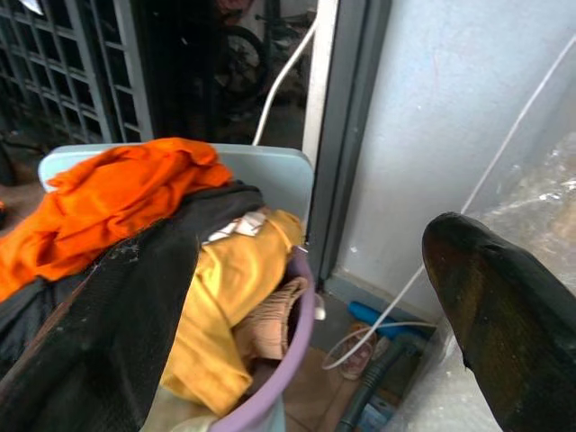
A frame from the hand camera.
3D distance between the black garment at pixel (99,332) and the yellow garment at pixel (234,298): 27.3cm.
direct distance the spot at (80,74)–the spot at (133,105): 20.7cm.
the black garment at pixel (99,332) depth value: 5.7cm.
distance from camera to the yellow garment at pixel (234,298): 32.4cm.
